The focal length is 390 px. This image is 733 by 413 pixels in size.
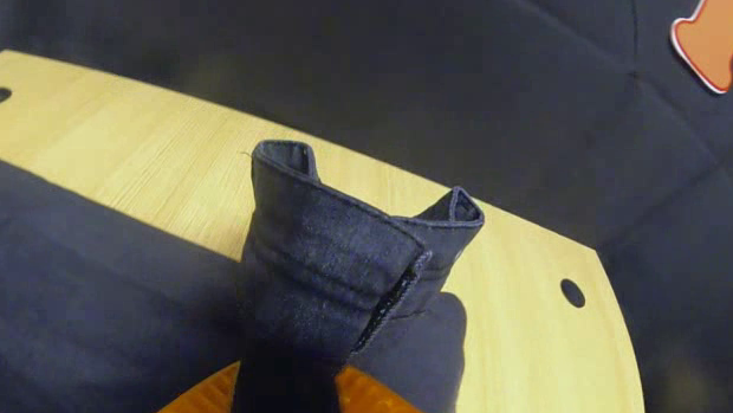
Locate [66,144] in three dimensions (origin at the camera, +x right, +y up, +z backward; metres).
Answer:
(-0.274, 0.068, -0.266)

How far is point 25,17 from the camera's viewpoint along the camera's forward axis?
278 millimetres

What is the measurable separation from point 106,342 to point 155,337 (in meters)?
0.027

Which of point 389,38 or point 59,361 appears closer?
point 59,361

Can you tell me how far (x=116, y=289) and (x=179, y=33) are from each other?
1.171 ft

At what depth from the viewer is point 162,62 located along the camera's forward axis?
1.275 feet

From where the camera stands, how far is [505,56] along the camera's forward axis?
1.296 feet

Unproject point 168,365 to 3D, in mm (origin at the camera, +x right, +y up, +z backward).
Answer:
(-96, -94, -158)

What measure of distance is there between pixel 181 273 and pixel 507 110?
1.385ft

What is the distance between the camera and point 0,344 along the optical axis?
0.109 metres

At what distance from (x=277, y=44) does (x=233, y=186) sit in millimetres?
203

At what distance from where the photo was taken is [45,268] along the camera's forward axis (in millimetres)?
158

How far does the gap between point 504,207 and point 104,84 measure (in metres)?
0.595

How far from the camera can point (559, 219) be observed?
580mm

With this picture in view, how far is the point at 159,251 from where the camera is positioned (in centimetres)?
21.5

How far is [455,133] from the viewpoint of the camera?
472 mm

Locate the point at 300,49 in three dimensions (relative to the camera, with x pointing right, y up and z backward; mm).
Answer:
(-67, 205, -395)

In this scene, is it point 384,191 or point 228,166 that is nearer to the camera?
point 228,166

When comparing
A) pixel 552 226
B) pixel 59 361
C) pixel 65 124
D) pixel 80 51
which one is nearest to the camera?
pixel 59 361

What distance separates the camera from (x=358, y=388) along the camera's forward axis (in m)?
0.117

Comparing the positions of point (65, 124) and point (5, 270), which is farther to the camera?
point (65, 124)

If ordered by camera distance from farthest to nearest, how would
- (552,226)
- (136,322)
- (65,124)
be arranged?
(552,226) → (65,124) → (136,322)

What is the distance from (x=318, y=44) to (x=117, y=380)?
1.330 feet
